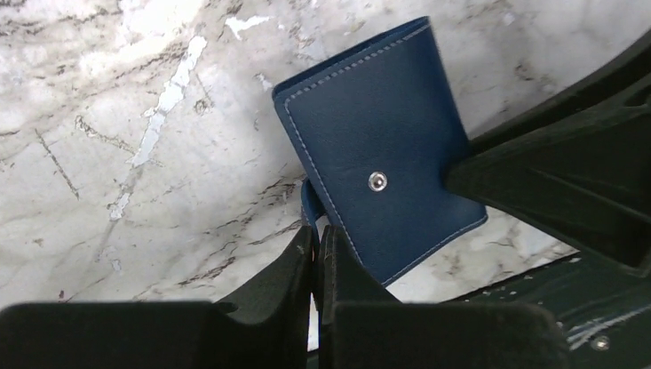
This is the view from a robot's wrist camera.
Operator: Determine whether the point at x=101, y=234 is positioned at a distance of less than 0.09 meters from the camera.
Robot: no
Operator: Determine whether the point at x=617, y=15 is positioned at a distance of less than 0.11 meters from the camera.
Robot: no
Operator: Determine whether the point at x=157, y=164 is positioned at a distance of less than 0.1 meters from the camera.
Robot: no
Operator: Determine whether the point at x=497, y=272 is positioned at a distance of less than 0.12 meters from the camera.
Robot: no
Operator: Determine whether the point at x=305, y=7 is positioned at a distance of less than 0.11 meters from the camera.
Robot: no
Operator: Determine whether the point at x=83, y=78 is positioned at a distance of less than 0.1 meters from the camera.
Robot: no
